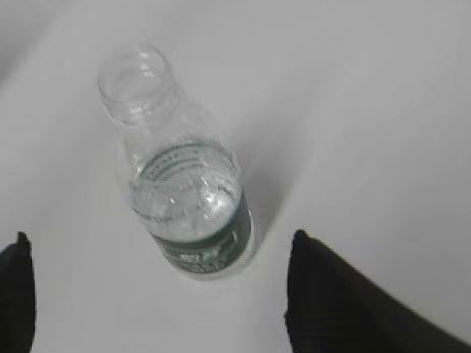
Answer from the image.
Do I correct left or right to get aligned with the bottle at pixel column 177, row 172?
right
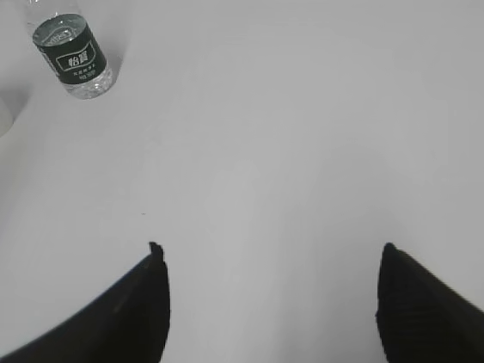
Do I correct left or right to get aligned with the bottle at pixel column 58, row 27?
left
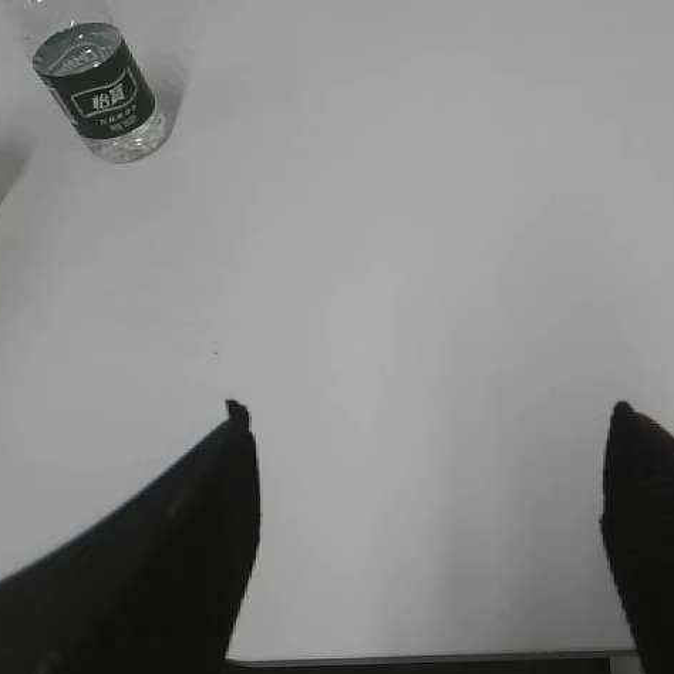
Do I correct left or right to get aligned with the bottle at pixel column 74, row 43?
left
